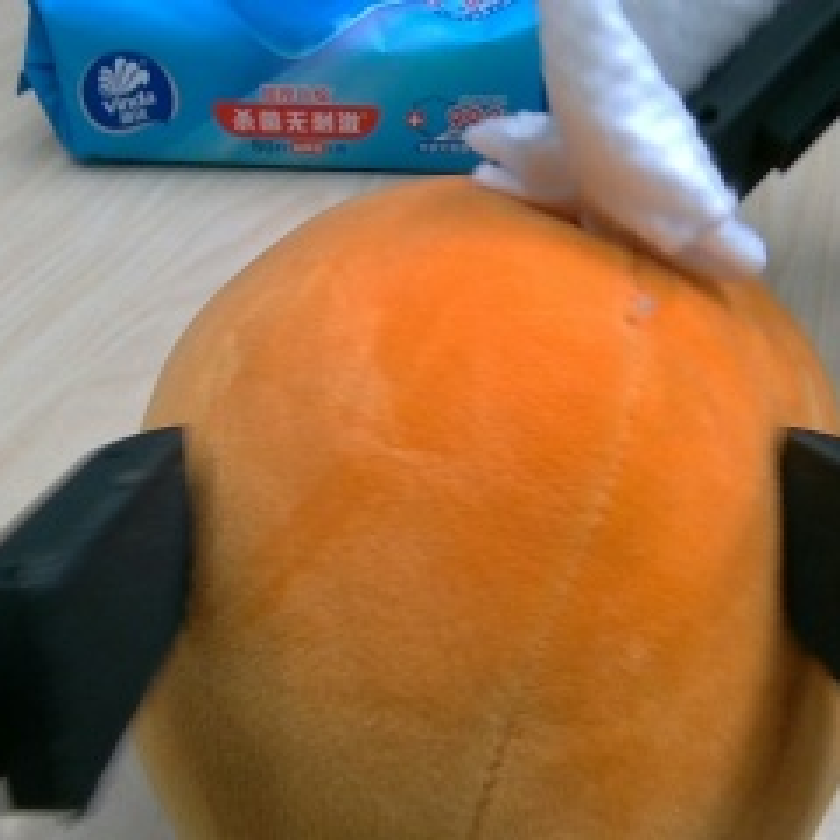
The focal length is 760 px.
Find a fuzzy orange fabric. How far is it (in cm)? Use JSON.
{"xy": [488, 656], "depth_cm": 7.5}
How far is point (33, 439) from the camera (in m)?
0.20
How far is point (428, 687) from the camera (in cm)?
7.5
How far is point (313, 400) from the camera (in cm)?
8.5
